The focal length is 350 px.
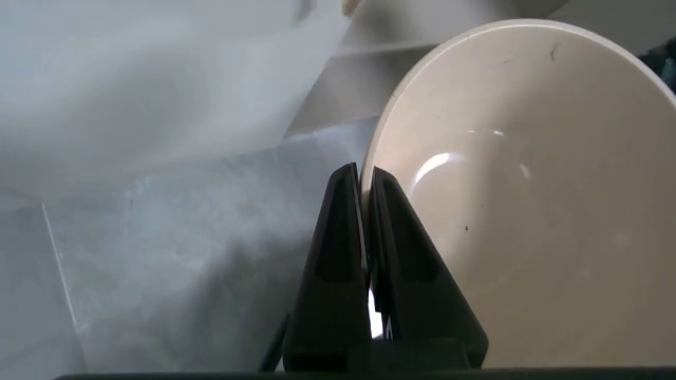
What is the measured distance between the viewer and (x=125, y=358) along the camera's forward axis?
2.011 feet

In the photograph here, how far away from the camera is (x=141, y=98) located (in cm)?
28.3

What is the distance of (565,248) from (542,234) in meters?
0.012

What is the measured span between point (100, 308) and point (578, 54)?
758 millimetres

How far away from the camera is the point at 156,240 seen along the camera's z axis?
2.170 feet

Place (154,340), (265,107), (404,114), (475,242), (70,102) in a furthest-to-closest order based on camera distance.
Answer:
(154,340)
(265,107)
(70,102)
(475,242)
(404,114)

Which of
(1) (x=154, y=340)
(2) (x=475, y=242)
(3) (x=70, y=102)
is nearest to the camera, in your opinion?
(2) (x=475, y=242)

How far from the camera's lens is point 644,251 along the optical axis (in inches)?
5.63

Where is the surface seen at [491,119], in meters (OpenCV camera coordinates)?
(0.074, -0.035, 0.165)

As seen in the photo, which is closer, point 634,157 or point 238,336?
point 634,157

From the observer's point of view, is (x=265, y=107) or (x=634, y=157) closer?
(x=634, y=157)

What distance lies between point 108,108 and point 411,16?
1.244 ft

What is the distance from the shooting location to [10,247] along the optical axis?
0.458 meters

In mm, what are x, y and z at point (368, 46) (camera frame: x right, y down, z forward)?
(38, -182, 427)

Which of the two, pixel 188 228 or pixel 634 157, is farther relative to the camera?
pixel 188 228

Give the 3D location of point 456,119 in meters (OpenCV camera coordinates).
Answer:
(0.056, -0.034, 0.161)

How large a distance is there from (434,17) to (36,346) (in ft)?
2.346

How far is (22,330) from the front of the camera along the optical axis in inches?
17.28

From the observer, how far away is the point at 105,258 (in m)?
0.625

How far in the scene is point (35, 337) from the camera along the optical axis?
0.467 meters

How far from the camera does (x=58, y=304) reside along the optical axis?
0.558m

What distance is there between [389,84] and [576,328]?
26.38 inches

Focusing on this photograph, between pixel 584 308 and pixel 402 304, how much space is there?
0.126 meters
